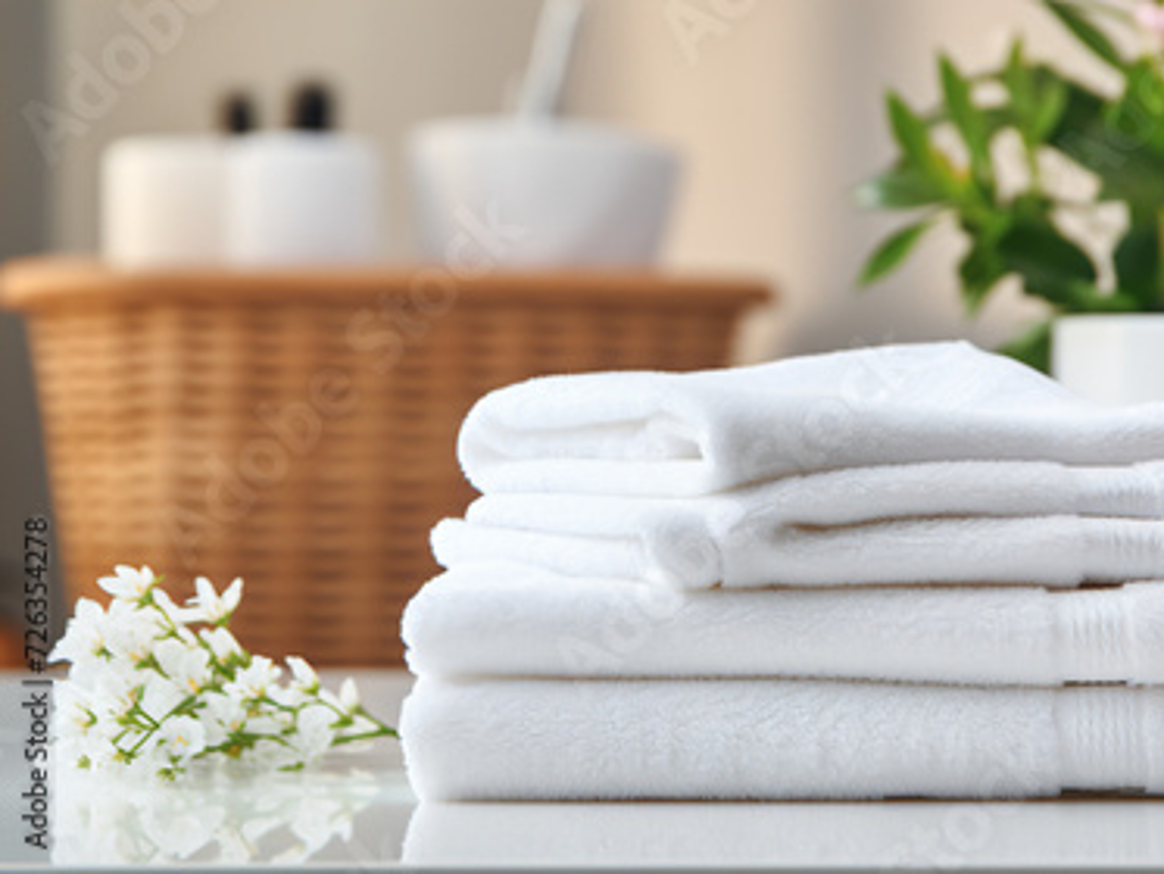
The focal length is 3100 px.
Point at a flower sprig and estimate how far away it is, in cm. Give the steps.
Position in the image: (188, 688)
Edges: (51, 653), (391, 735)
Size in pixels = √((391 - 51)² + (735 - 653)²) = 350 px
Real size ≈ 12.8 cm
Distance from the camera = focal length · real size / size in pixels = 3100 · 12.8 / 350 = 113.4 cm
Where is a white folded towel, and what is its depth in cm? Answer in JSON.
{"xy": [825, 741], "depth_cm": 106.2}
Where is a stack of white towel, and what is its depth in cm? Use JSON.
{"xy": [834, 588], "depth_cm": 106.9}
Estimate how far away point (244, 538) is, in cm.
184.3
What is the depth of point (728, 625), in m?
1.056
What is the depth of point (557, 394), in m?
1.106
